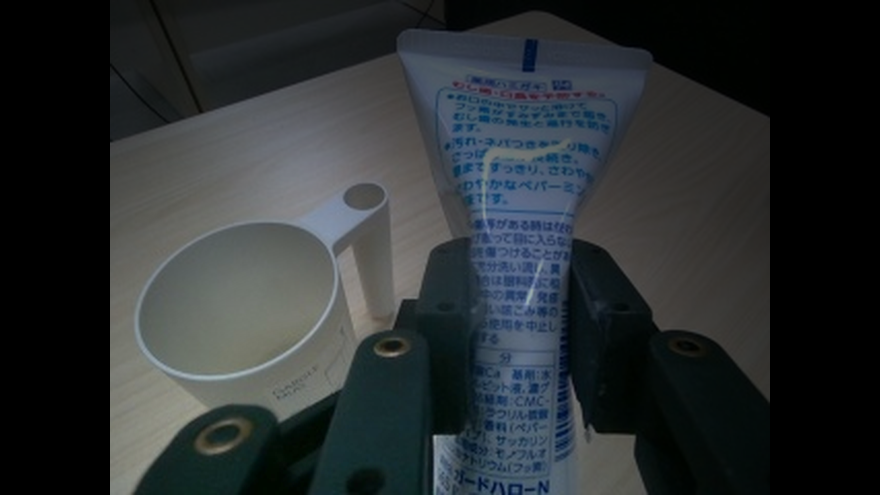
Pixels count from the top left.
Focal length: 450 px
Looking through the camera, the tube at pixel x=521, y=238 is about 9.2 cm away.
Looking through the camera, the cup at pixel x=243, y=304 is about 22.4 cm away.
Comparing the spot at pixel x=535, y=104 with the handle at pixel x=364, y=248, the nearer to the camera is the spot at pixel x=535, y=104.
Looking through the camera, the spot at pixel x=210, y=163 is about 38.0 cm away.
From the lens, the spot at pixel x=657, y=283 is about 30.6 cm away.
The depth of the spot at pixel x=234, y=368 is 23.3 cm.
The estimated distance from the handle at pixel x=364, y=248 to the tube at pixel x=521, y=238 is 14.1 cm.
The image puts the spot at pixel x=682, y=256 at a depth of 32.3 cm.
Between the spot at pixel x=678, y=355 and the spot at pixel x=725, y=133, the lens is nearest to the spot at pixel x=678, y=355.
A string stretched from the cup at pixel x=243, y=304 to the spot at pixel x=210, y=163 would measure 20.5 cm.
